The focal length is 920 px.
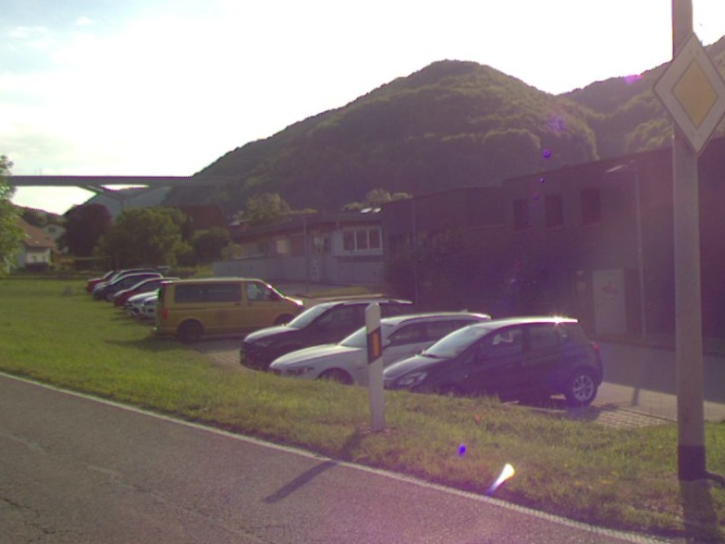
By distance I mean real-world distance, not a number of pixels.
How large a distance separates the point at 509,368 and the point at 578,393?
1.44 m

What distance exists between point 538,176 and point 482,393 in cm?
2098

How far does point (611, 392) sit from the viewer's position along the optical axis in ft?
54.6

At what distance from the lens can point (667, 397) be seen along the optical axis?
16.0 metres

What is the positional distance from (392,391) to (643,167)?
56.0ft

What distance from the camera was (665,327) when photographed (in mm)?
27620

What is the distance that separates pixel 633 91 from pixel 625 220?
2450 centimetres

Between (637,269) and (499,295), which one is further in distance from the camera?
(499,295)

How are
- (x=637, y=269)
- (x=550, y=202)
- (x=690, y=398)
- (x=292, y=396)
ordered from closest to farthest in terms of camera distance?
(x=292, y=396), (x=690, y=398), (x=637, y=269), (x=550, y=202)

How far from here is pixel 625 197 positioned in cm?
2909

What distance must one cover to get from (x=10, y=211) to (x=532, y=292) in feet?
80.9

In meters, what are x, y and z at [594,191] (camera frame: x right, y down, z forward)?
(8.12, -2.69, 31.39)

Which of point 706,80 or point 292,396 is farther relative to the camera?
point 292,396

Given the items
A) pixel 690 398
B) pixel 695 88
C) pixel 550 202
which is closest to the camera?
pixel 695 88

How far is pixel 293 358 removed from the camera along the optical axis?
17.5 metres

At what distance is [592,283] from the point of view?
96.1ft

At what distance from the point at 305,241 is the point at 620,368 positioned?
180 feet

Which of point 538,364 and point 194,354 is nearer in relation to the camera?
point 538,364

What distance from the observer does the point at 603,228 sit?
30.5 meters

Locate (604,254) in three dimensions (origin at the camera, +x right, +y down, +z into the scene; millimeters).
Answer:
(8270, -540, 30621)

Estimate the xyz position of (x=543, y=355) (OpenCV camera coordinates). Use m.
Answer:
(3.01, 1.35, 15.01)

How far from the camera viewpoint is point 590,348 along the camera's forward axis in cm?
1542

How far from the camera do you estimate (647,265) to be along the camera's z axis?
28.1 metres
